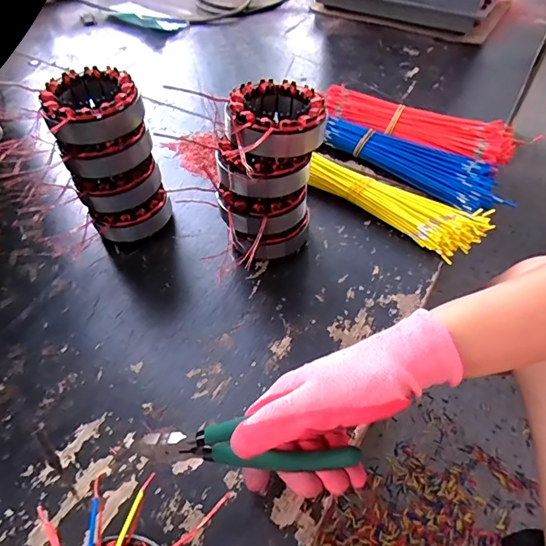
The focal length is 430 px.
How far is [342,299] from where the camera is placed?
0.421 metres

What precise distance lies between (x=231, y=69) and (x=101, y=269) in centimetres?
45.0

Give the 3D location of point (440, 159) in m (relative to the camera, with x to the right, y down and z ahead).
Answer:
(0.207, -0.140, 0.531)

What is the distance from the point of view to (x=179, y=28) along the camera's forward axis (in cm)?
82.4

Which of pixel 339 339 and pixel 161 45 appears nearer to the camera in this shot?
pixel 339 339

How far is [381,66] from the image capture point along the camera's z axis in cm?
72.9

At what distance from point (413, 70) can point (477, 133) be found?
0.232 metres

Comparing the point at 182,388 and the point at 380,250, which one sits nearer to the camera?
the point at 182,388

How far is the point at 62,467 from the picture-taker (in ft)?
1.076

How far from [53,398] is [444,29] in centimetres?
84.4

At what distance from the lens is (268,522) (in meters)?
0.298

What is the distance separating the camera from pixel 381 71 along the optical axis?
719mm

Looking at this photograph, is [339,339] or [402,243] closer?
[339,339]

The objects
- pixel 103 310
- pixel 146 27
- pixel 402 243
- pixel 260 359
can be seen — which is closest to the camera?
pixel 260 359

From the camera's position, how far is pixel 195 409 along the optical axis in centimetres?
35.4

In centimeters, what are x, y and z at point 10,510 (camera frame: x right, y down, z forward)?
(-18.9, 17.1, 31.0)

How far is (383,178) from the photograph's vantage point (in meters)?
0.537

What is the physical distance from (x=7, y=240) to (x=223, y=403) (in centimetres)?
32.6

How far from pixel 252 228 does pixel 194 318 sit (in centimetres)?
10.2

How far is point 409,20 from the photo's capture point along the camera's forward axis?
807 millimetres

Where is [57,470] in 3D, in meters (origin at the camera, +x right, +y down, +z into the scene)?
(-0.164, 0.150, 0.327)

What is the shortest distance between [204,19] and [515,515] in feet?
3.647

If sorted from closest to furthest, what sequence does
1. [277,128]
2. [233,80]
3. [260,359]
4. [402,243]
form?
1. [277,128]
2. [260,359]
3. [402,243]
4. [233,80]
